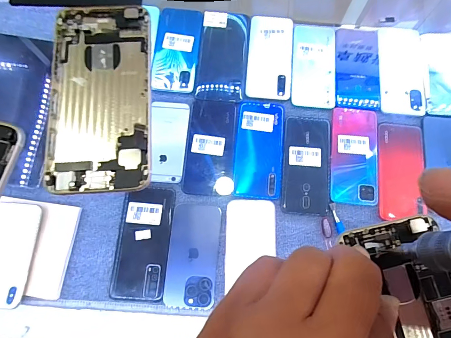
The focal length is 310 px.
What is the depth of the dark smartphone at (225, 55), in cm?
53.5
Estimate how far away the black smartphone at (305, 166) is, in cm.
48.9
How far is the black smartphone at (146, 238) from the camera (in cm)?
45.6
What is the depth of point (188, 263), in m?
0.448
